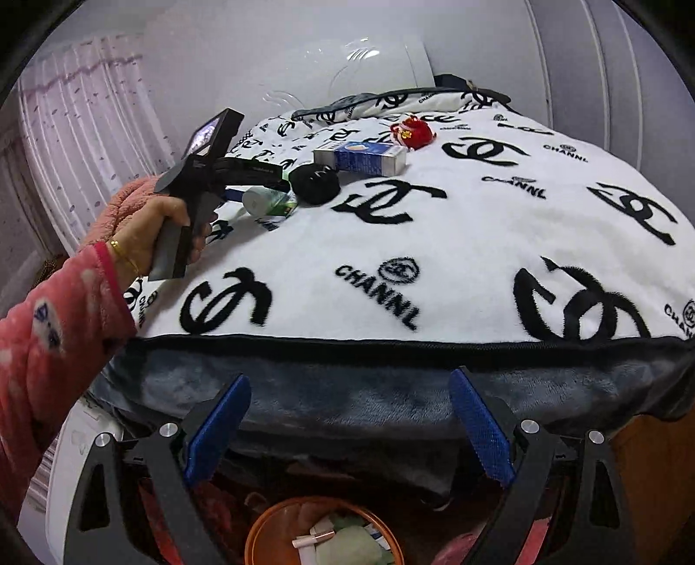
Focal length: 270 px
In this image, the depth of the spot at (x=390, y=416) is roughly 13.3 centimetres.
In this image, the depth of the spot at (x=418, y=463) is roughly 16.0 centimetres.
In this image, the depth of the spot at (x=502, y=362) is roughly 12.2 centimetres.
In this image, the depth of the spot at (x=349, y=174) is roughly 33.9 centimetres.
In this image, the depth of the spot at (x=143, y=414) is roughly 22.6 centimetres.
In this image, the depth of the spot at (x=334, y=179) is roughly 30.3 centimetres.
